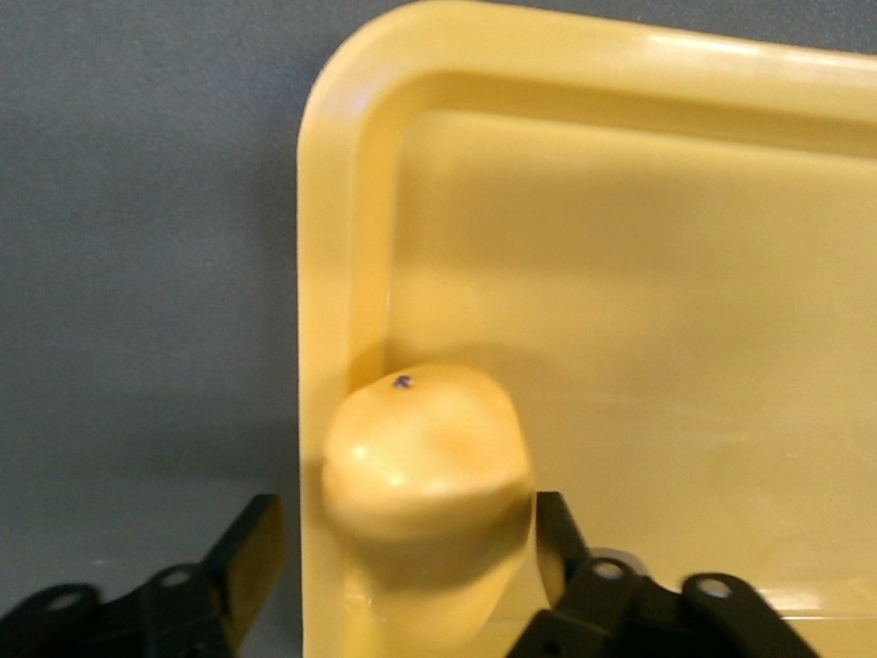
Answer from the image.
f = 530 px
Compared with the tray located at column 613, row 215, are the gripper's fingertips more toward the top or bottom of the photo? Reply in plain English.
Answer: The gripper's fingertips are nearer the bottom of the photo than the tray located at column 613, row 215.
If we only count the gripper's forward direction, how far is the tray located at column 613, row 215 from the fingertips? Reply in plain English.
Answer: Roughly 0.8 centimetres.
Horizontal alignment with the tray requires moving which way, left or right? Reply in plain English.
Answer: Right!
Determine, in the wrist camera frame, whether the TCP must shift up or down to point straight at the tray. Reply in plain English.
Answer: In the picture, up.
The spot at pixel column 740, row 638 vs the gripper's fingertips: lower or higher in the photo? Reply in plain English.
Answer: In the photo, the spot at pixel column 740, row 638 appears lower than the gripper's fingertips.
